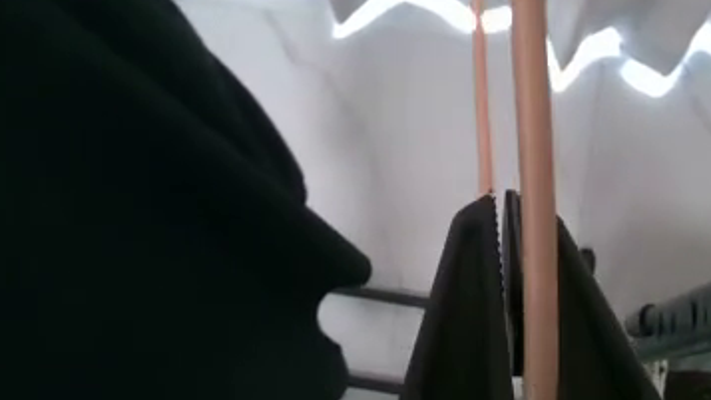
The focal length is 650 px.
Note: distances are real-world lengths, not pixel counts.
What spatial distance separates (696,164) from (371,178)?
0.57 metres

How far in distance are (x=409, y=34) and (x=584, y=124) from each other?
0.36m

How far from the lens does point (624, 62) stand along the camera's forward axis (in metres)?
1.10

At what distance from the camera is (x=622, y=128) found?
3.539ft

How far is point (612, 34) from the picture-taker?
1091 millimetres

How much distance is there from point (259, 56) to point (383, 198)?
0.36 metres

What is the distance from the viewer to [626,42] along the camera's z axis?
1089mm

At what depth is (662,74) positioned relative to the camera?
1087mm

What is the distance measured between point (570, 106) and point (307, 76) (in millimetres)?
477

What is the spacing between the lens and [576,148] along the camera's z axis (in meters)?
1.08

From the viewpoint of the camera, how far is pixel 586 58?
1.11 meters

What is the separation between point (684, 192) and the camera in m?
1.04

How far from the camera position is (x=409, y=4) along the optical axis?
120.5 cm

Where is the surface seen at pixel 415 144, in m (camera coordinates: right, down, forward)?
(0.108, -0.099, 1.144)

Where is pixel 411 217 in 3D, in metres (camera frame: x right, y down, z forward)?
(0.098, 0.031, 1.108)

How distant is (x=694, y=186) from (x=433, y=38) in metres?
0.54

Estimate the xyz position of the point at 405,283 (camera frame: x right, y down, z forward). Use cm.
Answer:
(8.5, 14.1, 107.7)

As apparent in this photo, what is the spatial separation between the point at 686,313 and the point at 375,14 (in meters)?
0.92
